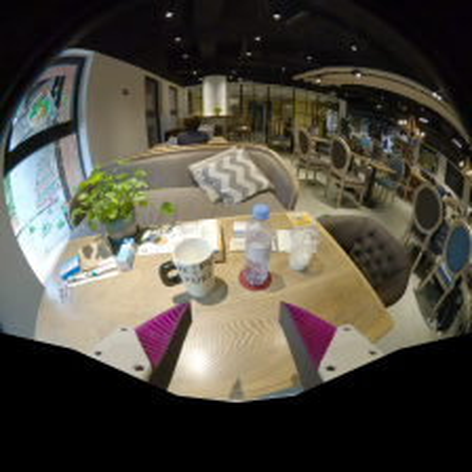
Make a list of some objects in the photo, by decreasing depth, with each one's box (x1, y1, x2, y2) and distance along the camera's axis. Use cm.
- gray sofa: [72, 143, 299, 238], 146.0 cm
- zigzag patterned pillow: [202, 150, 274, 204], 128.5 cm
- dark tufted armchair: [318, 215, 411, 308], 69.4 cm
- blue and white box: [234, 221, 249, 238], 65.1 cm
- open book: [137, 219, 223, 261], 62.6 cm
- blue and white box: [116, 238, 135, 272], 48.4 cm
- green potted plant: [72, 164, 173, 244], 46.6 cm
- clear plastic cup: [289, 228, 320, 272], 46.5 cm
- white mug: [160, 238, 215, 297], 43.9 cm
- plastic water bottle: [242, 204, 274, 284], 39.3 cm

